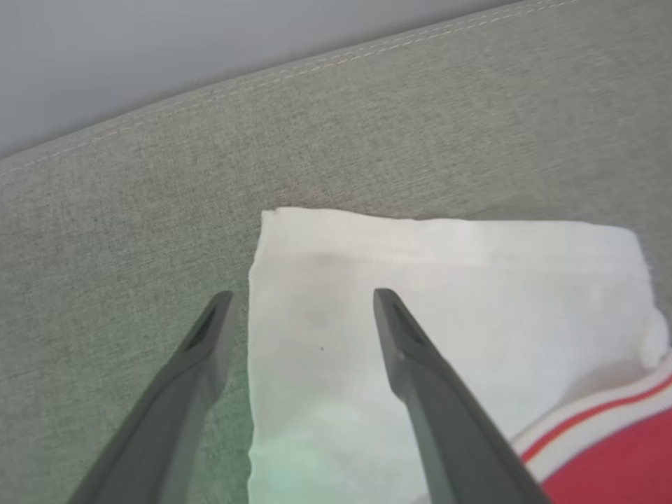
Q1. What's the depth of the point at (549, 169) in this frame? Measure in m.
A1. The distance from the camera to the point at (549, 169) is 0.161 m.

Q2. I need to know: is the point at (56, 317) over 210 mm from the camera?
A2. No

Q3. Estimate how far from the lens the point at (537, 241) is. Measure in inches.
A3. From where the picture was taken, the point at (537, 241) is about 6.0 in away.

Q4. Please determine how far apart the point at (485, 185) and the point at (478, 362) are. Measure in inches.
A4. The real-world distance between the point at (485, 185) and the point at (478, 362) is approximately 3.0 in.

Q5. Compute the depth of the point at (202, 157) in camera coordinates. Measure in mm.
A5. The point at (202, 157) sits 149 mm from the camera.

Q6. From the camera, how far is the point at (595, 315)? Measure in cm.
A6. From where the picture was taken, the point at (595, 315) is about 14.9 cm away.

